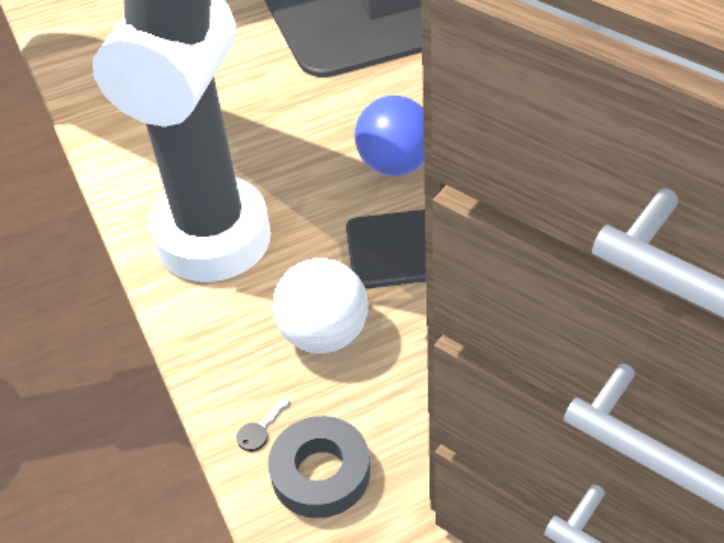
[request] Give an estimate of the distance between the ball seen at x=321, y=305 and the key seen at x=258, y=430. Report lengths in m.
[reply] 0.097 m
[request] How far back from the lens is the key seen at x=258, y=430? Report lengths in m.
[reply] 0.737 m
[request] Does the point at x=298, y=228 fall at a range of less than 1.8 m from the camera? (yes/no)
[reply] Yes
